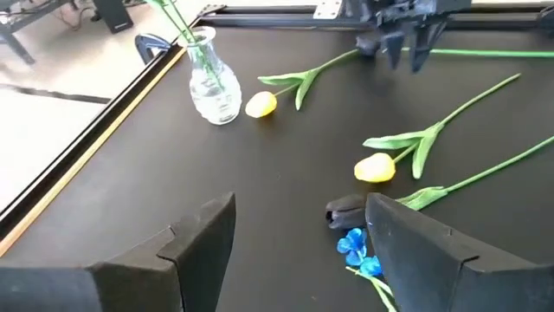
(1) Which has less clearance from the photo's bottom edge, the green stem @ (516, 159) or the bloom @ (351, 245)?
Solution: the bloom
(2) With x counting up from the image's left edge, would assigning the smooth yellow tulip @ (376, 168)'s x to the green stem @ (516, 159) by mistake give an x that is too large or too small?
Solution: too small
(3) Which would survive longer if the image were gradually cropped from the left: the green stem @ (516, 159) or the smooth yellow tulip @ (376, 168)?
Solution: the green stem
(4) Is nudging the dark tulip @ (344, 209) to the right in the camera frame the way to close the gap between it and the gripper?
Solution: no
